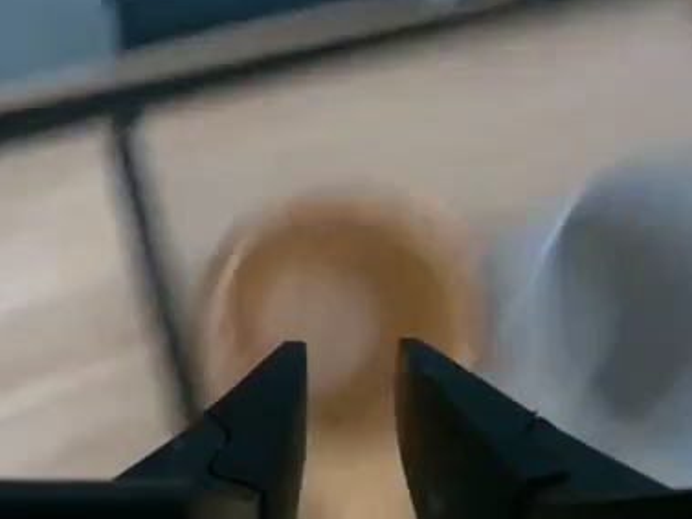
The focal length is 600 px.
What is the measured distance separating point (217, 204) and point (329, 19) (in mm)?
170

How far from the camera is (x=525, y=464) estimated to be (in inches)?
2.51

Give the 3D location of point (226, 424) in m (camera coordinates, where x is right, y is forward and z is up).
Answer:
(-0.014, 0.070, -0.020)

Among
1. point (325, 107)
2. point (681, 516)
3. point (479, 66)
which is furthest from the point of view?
point (479, 66)

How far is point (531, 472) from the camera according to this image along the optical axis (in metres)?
0.062

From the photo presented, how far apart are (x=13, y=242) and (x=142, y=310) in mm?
89

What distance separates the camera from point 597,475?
0.062 metres

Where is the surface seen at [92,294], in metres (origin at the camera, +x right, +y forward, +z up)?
(-0.160, 0.362, -0.022)

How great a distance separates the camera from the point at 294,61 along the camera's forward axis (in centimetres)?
43.0

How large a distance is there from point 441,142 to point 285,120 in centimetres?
12.0

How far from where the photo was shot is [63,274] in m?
0.358

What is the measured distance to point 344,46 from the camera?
0.445m

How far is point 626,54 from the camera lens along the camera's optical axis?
0.520m

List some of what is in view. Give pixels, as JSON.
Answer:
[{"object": "brown cup", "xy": [336, 299]}, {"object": "grey mug", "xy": [641, 299]}]

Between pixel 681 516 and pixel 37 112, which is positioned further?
pixel 37 112

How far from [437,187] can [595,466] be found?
39.3 centimetres

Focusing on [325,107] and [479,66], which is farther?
[479,66]

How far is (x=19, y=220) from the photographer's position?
355mm
